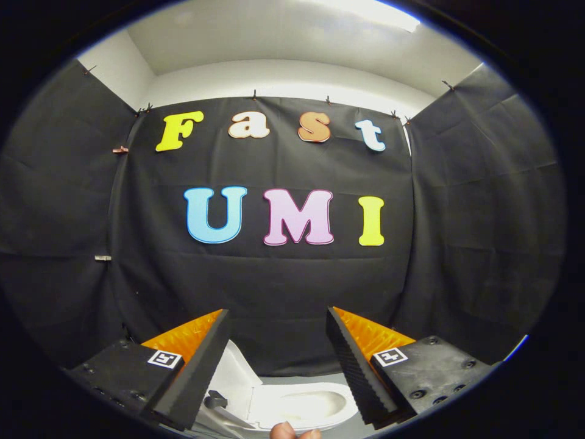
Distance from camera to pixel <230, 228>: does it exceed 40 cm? Yes.
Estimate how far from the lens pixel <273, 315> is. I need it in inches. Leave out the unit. 36.6
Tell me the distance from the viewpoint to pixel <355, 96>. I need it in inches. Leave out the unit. 51.1
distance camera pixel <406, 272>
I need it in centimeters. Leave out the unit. 111.1
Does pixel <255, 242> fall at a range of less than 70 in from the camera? Yes.
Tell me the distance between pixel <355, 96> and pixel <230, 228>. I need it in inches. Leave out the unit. 60.2
